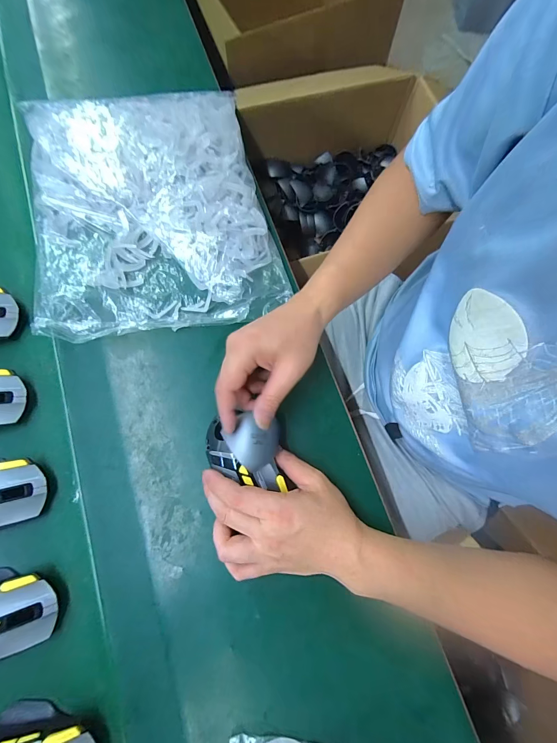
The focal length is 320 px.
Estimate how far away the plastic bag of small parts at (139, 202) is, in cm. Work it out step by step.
Edges: (34, 286), (291, 286)
True size ≈ 33.8 cm
Size in the image = 291 - 34 = 257 px
Depth = focal length · true size / size in the image = 320 · 33.8 / 257 = 42.1 cm
